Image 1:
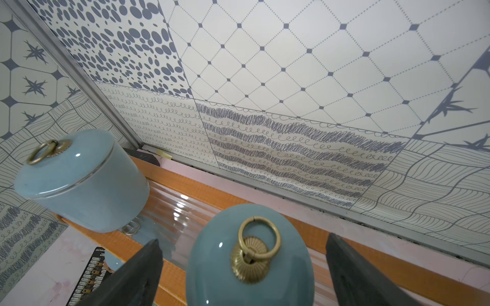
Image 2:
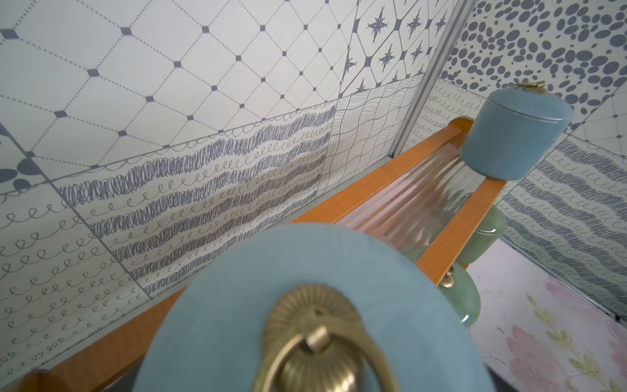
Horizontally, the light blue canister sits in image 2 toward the right.
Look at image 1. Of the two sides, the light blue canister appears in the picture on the left.
